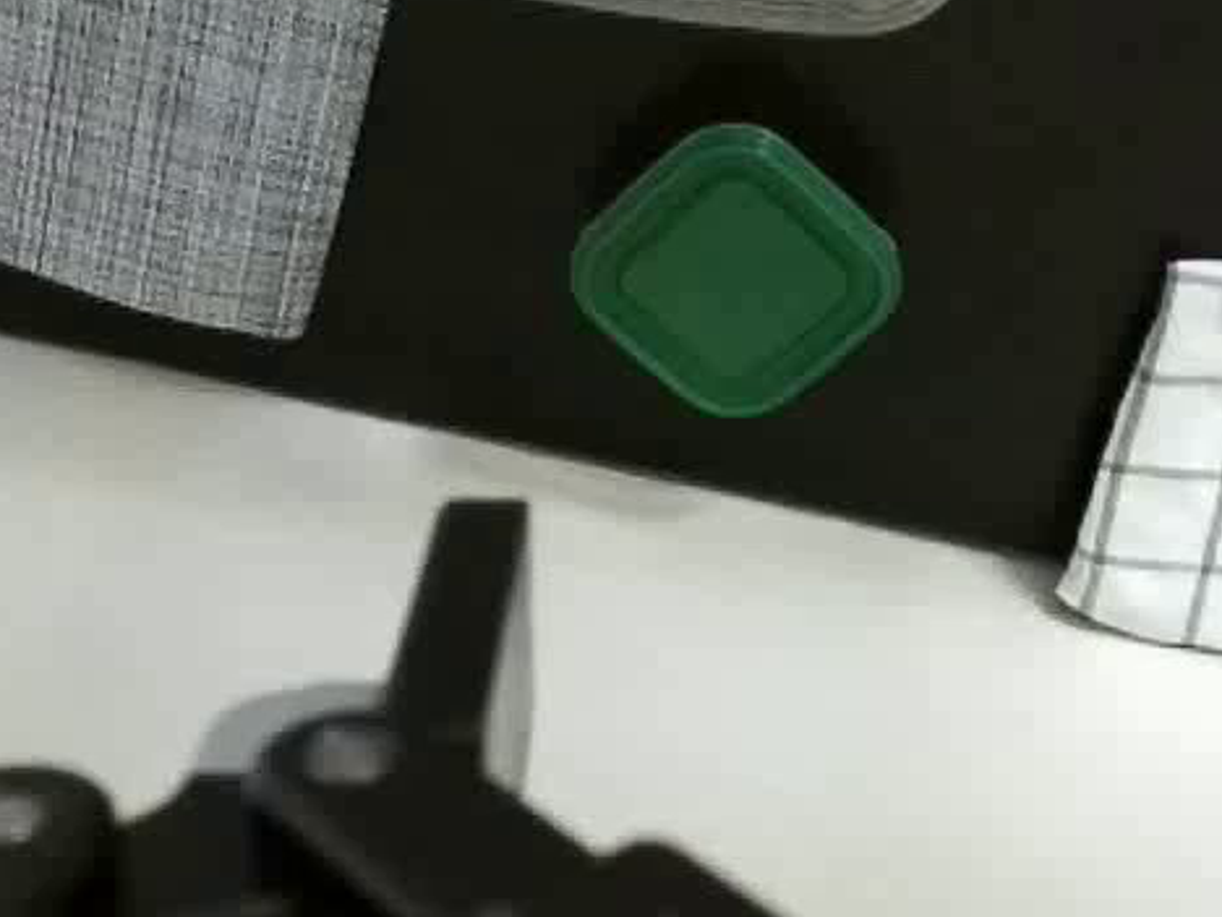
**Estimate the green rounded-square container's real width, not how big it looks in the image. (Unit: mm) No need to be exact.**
92 mm

